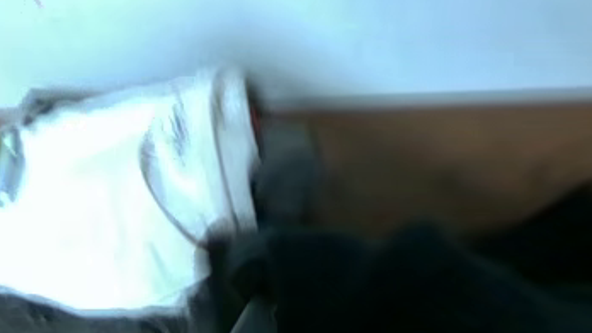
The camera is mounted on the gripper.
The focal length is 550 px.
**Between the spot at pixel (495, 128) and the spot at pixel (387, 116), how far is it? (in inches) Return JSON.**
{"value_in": 4.5}

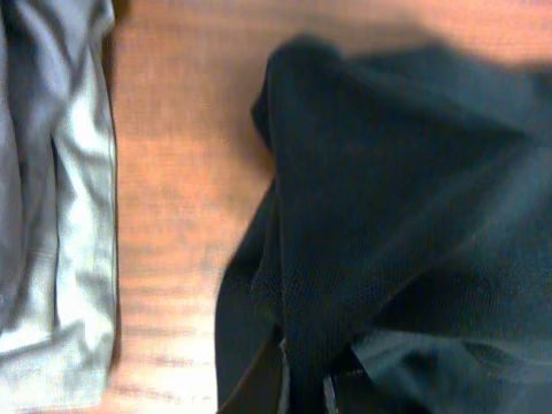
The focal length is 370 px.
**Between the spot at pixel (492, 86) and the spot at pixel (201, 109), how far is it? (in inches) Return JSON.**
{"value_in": 6.3}

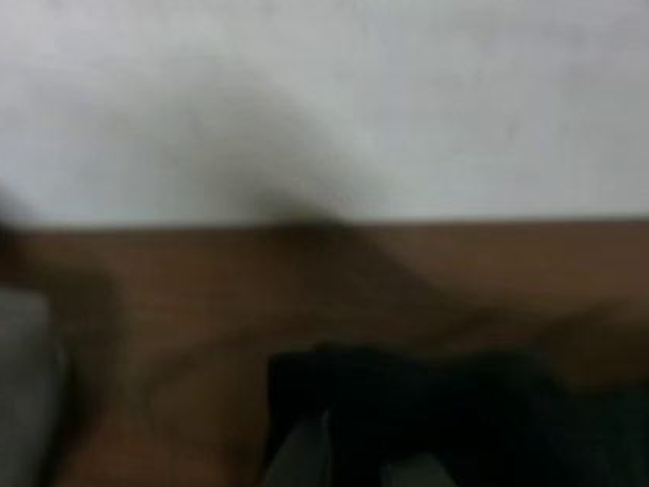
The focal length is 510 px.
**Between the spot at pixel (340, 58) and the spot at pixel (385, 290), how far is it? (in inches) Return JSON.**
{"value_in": 5.4}

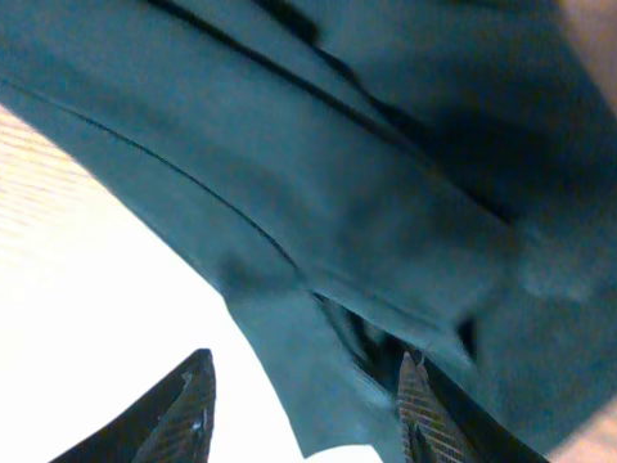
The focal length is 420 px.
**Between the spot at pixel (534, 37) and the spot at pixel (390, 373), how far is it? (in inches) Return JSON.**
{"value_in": 6.0}

